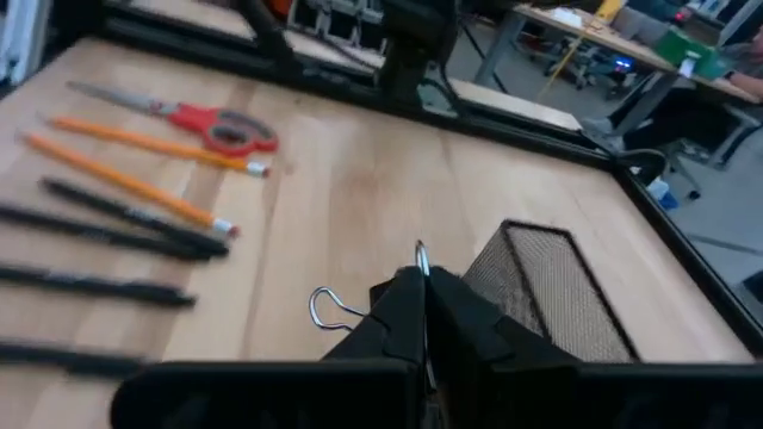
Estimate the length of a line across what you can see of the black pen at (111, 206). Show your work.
Actual span ≈ 13.8 cm
Opposite edges: (41, 180), (227, 251)
Span in the image = √((227 - 41)² + (251 - 180)²) = 199 px
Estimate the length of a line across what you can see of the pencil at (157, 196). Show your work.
Actual span ≈ 17.9 cm
Opposite edges: (24, 135), (237, 233)
Span in the image = √((237 - 24)² + (233 - 135)²) = 234 px
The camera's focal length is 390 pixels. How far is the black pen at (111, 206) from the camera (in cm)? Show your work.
Depth = focal length × actual span / span in the image = 390 × 13.8 / 199 = 27.0 cm
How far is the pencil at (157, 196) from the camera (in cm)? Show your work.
Depth = focal length × actual span / span in the image = 390 × 17.9 / 234 = 29.8 cm
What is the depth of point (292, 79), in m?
0.46
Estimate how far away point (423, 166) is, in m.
0.44
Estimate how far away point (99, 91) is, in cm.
35.2
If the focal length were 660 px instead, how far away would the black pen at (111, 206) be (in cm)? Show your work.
Depth = focal length × actual span / span in the image = 660 × 13.8 / 199 = 45.8 cm
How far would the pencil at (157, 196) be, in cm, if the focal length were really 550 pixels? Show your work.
Depth = focal length × actual span / span in the image = 550 × 17.9 / 234 = 42.1 cm
